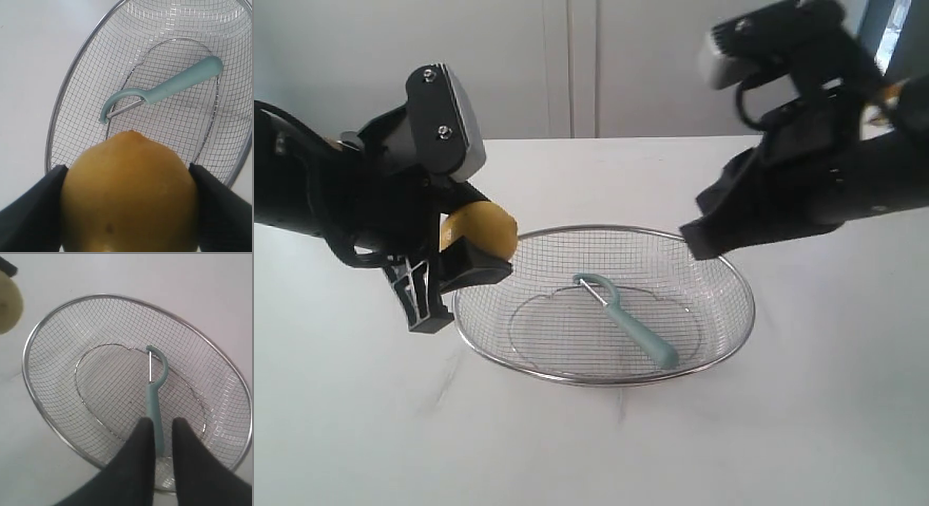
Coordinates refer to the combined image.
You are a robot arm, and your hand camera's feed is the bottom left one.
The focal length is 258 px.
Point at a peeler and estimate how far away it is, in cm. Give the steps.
Location: (153, 396)
Endpoints: (156, 456), (157, 349)
Apparent size = √((157 - 156)² + (456 - 349)²) = 107 px
Physical size ≈ 15.7 cm
Distance = focal length · physical size / apparent size = 258 · 15.7 / 107 = 37.9 cm
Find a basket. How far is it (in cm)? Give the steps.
Location: (249, 406)
Endpoints: (40, 322), (239, 464)
Apparent size = √((239 - 40)² + (464 - 322)²) = 244 px
Physical size ≈ 30.9 cm
Distance = focal length · physical size / apparent size = 258 · 30.9 / 244 = 32.7 cm
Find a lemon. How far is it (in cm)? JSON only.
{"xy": [2, 301], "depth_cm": 18.9}
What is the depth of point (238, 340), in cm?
42.9
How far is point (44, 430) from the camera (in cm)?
35.5
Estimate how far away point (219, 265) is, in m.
0.50
